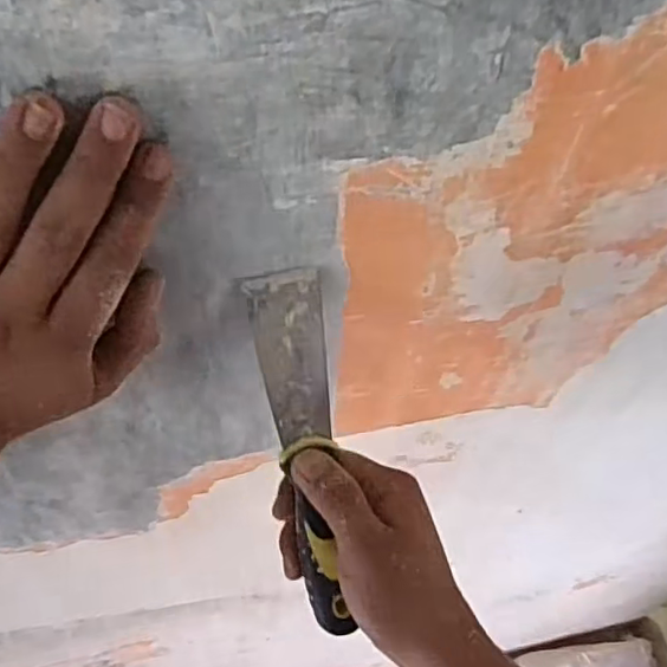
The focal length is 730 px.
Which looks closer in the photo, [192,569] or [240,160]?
[240,160]

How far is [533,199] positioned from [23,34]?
231 millimetres

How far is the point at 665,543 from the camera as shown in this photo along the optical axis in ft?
3.284

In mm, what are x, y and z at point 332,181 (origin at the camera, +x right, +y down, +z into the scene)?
(-1, -62, 321)

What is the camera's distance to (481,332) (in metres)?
0.446

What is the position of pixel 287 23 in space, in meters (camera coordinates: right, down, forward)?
(-0.016, -0.100, 0.260)

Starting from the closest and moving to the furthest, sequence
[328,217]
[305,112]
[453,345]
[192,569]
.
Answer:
[305,112] → [328,217] → [453,345] → [192,569]

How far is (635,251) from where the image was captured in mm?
423

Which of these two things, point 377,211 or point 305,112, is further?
point 377,211

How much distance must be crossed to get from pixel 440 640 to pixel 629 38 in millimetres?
276

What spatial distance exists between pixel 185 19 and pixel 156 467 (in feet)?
0.989

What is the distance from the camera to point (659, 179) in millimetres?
375

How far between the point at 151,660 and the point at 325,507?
0.628m

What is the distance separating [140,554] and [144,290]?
453 mm

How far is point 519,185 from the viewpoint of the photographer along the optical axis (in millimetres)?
355

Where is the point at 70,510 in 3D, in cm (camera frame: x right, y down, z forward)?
(-18.4, 12.4, 48.5)

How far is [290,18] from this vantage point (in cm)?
26.0

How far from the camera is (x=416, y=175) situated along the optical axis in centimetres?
33.2

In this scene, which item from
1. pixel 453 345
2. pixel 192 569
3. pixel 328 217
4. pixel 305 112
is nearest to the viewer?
pixel 305 112

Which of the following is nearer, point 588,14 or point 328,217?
point 588,14

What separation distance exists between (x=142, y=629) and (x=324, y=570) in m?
0.489

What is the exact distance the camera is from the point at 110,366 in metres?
0.328

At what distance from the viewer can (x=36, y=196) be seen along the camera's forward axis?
26.5 cm
